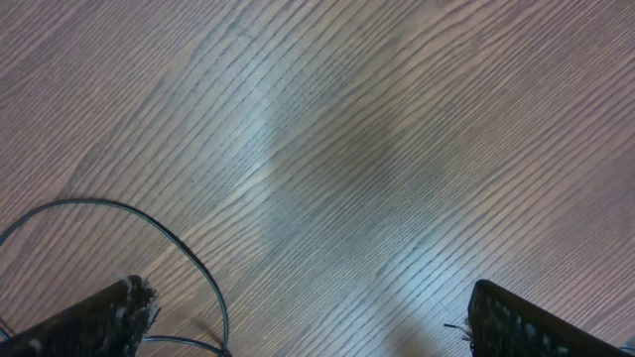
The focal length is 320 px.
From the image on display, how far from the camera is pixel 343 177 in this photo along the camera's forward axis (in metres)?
0.319

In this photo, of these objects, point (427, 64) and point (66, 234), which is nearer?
point (427, 64)

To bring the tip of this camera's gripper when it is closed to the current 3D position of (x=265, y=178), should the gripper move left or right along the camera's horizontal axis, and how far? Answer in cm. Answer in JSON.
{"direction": "left", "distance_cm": 4.8}

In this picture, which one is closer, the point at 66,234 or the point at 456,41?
the point at 456,41

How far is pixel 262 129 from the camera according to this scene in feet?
1.013

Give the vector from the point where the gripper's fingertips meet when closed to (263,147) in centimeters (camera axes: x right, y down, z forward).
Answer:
(-4.9, -6.4, 21.7)

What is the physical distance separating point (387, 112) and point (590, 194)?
0.756 ft

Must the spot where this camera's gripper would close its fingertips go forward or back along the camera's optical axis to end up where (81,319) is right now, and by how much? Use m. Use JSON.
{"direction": "back", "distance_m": 0.028}

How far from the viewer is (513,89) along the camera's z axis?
0.307 m

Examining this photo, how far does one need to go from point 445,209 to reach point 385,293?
109 mm

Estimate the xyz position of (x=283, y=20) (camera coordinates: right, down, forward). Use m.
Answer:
(-0.028, -0.143, 0.292)

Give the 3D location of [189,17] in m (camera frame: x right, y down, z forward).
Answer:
(-0.114, -0.145, 0.290)

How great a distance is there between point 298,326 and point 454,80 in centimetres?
29.8

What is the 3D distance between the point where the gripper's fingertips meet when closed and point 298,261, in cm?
24.5

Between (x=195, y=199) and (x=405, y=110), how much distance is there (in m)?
0.223

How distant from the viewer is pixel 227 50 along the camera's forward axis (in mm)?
295

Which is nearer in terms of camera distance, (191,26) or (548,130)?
(191,26)

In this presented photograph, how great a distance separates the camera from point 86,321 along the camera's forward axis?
6.7 centimetres

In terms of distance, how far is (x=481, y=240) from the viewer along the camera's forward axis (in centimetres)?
33.5

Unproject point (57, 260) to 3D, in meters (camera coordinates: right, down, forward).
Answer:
(-0.264, 0.086, 0.327)

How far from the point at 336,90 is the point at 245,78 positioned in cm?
8.6

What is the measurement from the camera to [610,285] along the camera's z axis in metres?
0.348

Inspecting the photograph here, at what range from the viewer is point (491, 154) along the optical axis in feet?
1.044

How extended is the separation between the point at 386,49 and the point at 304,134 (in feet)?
0.361

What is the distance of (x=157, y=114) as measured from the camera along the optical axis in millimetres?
304
